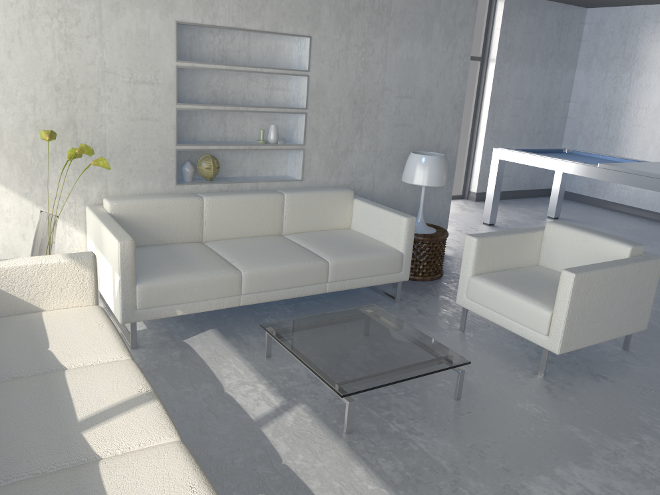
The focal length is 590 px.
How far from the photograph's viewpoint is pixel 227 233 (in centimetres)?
380

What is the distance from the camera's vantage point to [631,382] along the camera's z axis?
123 inches

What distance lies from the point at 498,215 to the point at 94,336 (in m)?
5.48

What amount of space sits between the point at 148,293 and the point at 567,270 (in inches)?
82.6

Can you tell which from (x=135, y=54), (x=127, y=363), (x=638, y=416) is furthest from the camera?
(x=135, y=54)

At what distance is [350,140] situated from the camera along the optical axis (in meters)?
4.39

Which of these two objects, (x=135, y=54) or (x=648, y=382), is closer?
(x=648, y=382)

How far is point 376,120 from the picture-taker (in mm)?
4459

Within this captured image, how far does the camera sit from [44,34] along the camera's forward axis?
3157mm

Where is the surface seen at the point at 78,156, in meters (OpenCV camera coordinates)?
(-1.35, -0.49, 3.16)

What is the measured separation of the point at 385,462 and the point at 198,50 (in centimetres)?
282

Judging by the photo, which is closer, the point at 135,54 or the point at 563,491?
the point at 563,491

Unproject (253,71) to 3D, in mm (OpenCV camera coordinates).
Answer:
(-499, -1143, 3833)

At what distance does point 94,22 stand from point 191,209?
3.83 feet

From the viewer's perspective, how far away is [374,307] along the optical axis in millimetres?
3355

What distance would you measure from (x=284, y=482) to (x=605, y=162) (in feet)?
16.8

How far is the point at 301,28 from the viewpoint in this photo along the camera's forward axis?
3930 mm

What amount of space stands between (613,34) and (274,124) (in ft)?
18.0

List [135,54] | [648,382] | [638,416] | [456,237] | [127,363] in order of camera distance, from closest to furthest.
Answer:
[127,363]
[638,416]
[648,382]
[135,54]
[456,237]

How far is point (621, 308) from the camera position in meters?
3.19

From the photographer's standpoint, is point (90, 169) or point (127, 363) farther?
point (90, 169)

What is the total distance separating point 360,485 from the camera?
2.17m

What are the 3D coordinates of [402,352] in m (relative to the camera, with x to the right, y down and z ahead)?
(0.35, 0.50, 2.82)
